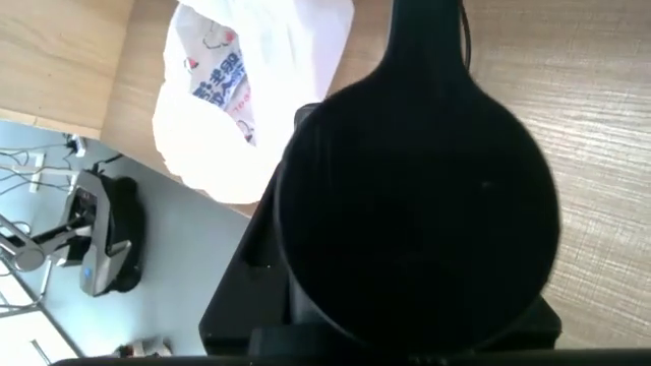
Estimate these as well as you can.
Between the point at (609, 309) and the point at (101, 86), the one closer to the camera is the point at (609, 309).
The estimated depth of the point at (550, 151) from the camera is 30 cm.
Measured from the camera, the point at (558, 299) is 28 cm away.
